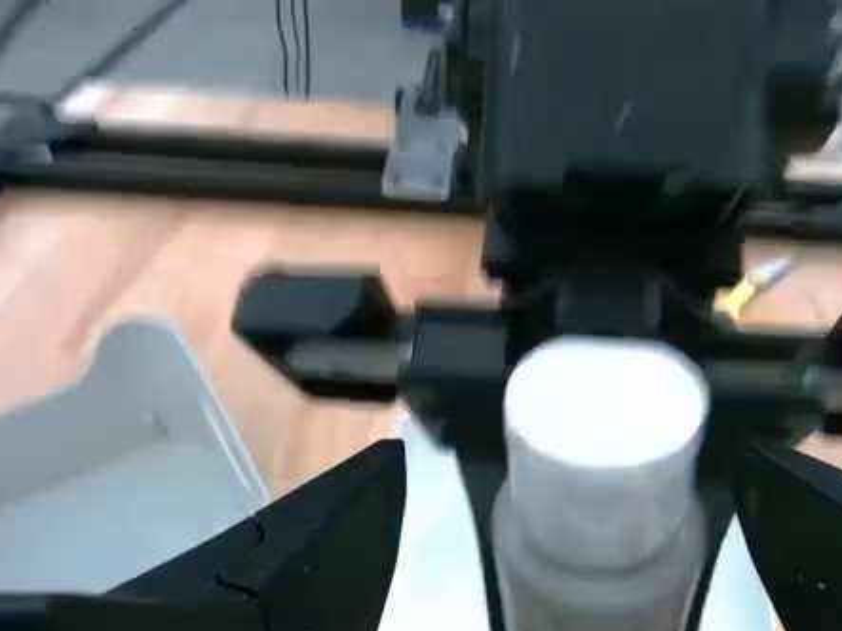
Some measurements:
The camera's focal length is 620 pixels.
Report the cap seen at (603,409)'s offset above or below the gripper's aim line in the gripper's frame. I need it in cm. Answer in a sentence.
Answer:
Shift 1.6cm up to line up.
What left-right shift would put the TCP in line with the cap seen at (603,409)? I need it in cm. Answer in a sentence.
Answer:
My estimate is 0.4cm to the right.
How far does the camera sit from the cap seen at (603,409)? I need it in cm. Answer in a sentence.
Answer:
Its depth is about 9.1cm.
